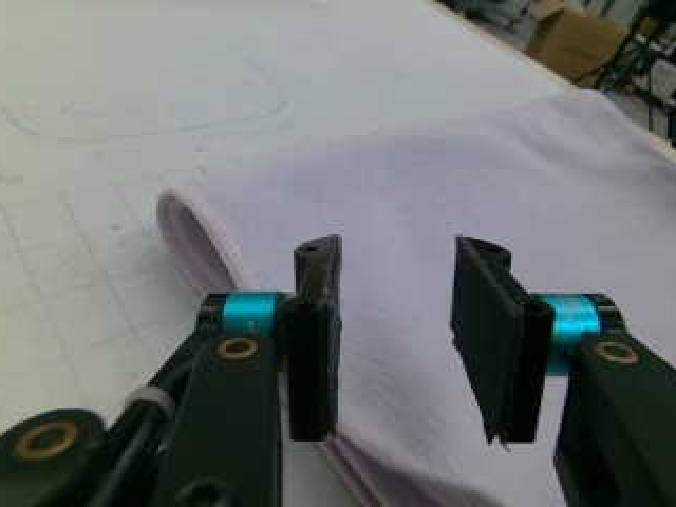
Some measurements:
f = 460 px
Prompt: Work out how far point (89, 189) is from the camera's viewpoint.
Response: Relative to the camera, point (89, 189) sits at a depth of 187 millimeters.

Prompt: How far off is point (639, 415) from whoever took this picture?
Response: The depth of point (639, 415) is 56 millimeters.

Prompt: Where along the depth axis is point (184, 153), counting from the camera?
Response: Along the camera's viewing axis, point (184, 153) is 220 millimeters out.

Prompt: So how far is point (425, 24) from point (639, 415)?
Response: The actual distance between point (425, 24) and point (639, 415) is close to 519 millimeters.

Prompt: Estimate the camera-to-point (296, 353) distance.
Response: The distance from the camera to point (296, 353) is 76 millimeters.

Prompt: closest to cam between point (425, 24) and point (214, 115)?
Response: The nearer to the camera, of point (425, 24) and point (214, 115), is point (214, 115).

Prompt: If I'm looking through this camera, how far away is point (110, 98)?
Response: From the lens, point (110, 98) is about 236 millimeters away.

